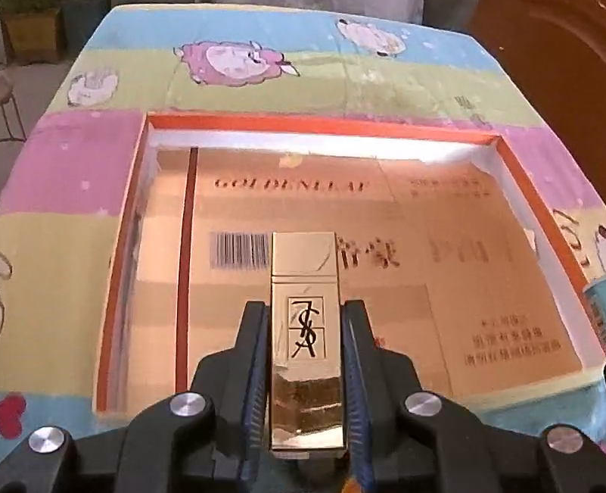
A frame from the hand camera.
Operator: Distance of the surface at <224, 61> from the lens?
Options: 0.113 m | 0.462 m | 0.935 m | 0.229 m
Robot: 0.462 m
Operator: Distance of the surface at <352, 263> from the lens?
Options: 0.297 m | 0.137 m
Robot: 0.297 m
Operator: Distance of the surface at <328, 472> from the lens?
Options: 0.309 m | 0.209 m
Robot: 0.209 m
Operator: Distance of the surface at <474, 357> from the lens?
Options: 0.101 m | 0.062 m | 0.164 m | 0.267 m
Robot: 0.267 m
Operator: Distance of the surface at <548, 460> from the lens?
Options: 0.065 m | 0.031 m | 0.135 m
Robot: 0.065 m
